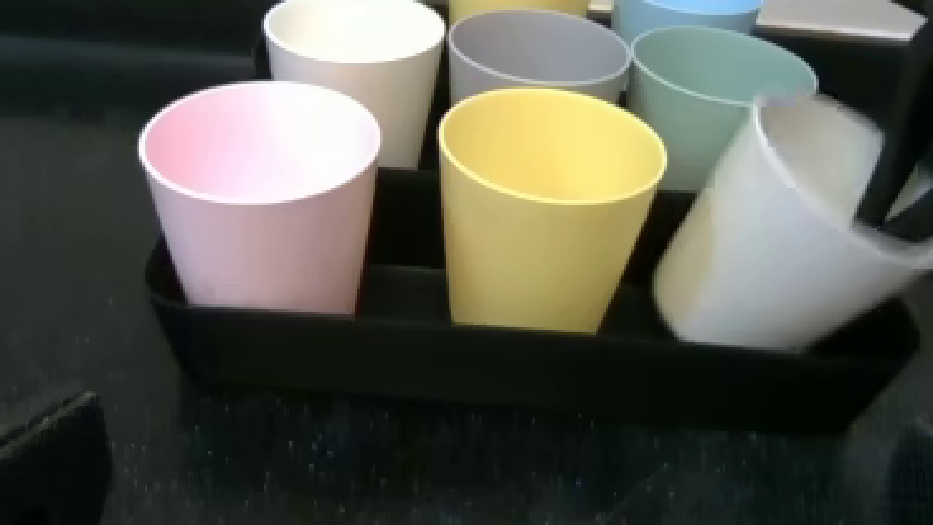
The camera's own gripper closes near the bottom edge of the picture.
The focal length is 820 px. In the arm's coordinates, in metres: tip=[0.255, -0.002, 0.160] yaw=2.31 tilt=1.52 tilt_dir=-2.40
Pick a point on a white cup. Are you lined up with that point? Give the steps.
White cup: pixel (792, 224)
Where the gripper would land, going straight down: below the picture
Error right in the picture ≈ 0.098 m
Error up in the picture ≈ 0.156 m
Picture right, in the arm's axes = (cos(yaw), sin(yaw)) = (cos(2.31), sin(2.31)) = (-0.674, 0.739)
Picture up, in the arm's axes = (-sin(yaw), cos(yaw)) = (-0.739, -0.674)
Move = error right · picture right + error up · picture up = 0.098 · (-0.674, 0.739) + 0.156 · (-0.739, -0.674) = (-0.181, -0.033) m
New position = tip + move = (0.255, -0.002) + (-0.181, -0.033) = (0.074, -0.035) m
Length of the move = √((-0.181)² + (-0.033)²) = 0.184 m
Lined up (within 0.02 m)? 0.184 ≥ 0.02, so no
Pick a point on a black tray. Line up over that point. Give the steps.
Black tray: pixel (498, 363)
Where the gripper would land, going straight down: below the picture
Error right in the picture ≈ 0.014 m
Error up in the picture ≈ 0.149 m
Picture right, in the arm's axes = (cos(yaw), sin(yaw)) = (cos(2.31), sin(2.31)) = (-0.674, 0.739)
Picture up, in the arm's axes = (-sin(yaw), cos(yaw)) = (-0.739, -0.674)
Move = error right · picture right + error up · picture up = 0.014 · (-0.674, 0.739) + 0.149 · (-0.739, -0.674) = (-0.120, -0.090) m
New position = tip + move = (0.255, -0.002) + (-0.120, -0.090) = (0.135, -0.092) m
Length of the move = √((-0.120)² + (-0.090)²) = 0.150 m
Already lined up (within 0.02 m)? 0.150 ≥ 0.02, so no
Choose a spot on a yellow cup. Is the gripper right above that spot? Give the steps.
Yellow cup: pixel (546, 211)
Where the gripper would land, going straight down: below the picture
Error right in the picture ≈ 0.022 m
Error up in the picture ≈ 0.152 m
Picture right, in the arm's axes = (cos(yaw), sin(yaw)) = (cos(2.31), sin(2.31)) = (-0.674, 0.739)
Picture up, in the arm's axes = (-sin(yaw), cos(yaw)) = (-0.739, -0.674)
Move = error right · picture right + error up · picture up = 0.022 · (-0.674, 0.739) + 0.152 · (-0.739, -0.674) = (-0.127, -0.086) m
New position = tip + move = (0.255, -0.002) + (-0.127, -0.086) = (0.128, -0.088) m
Length of the move = √((-0.127)² + (-0.086)²) = 0.153 m
Lined up (within 0.02 m)? 0.153 ≥ 0.02, so no
